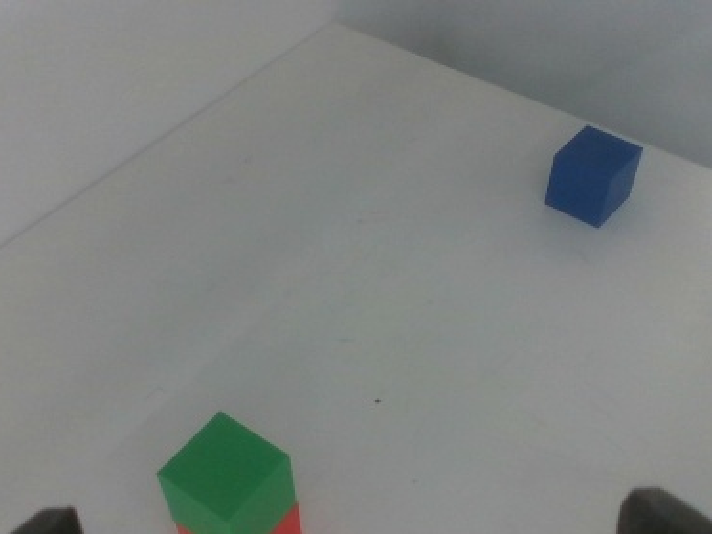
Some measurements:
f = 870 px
**Question:** What depth would a depth sensor at the camera report for the blue cube at pixel (596, 159)? (in centimetres) Reply in plain English.
**Answer:** The blue cube at pixel (596, 159) sits about 68.5 cm away.

**Question:** how wide would u say the green cube at pixel (226, 477) is
(in centimetres) Reply in plain English.
**Answer:** Close to 6.6 cm.

**Question:** how far the blue cube at pixel (596, 159) from the green cube at pixel (226, 477)
(in centimetres) Reply in plain English.
**Answer:** Estimated: 41.9 cm.

